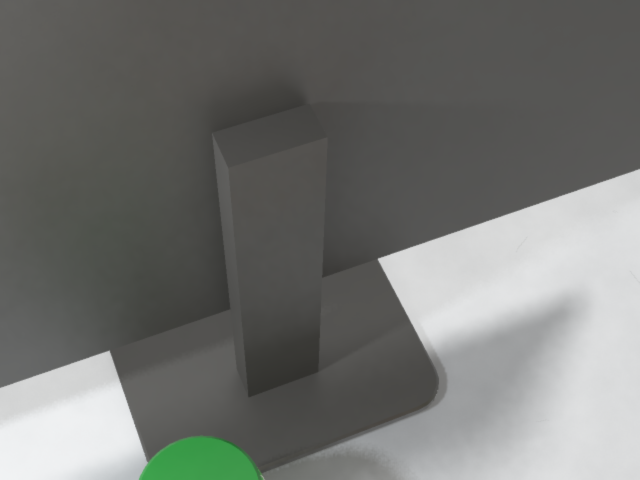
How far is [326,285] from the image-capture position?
80.3cm

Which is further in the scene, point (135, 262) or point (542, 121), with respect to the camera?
point (542, 121)

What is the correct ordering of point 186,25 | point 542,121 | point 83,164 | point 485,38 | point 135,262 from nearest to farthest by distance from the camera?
point 186,25 → point 83,164 → point 485,38 → point 135,262 → point 542,121

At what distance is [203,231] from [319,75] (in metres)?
0.127

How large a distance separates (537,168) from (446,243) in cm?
15.1

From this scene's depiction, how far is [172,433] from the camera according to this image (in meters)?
0.731

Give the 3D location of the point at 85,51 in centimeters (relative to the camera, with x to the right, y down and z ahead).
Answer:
(-10.5, -8.4, 46.1)

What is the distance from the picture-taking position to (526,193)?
0.726 meters

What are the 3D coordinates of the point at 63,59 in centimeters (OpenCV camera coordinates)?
(-11.4, -8.1, 46.0)

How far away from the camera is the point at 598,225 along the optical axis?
85.2cm

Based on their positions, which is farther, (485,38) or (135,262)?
(135,262)

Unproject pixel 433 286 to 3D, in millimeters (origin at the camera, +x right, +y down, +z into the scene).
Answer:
(90, 37, 816)

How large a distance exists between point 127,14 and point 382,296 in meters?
0.396

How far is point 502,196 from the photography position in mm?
716

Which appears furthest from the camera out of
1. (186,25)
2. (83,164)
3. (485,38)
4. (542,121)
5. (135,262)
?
(542,121)

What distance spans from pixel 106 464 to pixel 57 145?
0.306 metres

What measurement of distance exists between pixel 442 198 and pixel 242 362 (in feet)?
0.588

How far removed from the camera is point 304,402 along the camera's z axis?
74.7 centimetres

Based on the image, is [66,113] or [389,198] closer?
[66,113]

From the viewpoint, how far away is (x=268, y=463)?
72.0 centimetres

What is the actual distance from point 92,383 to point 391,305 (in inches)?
9.16

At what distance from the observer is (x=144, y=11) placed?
45.6 centimetres

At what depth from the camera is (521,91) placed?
0.623 metres
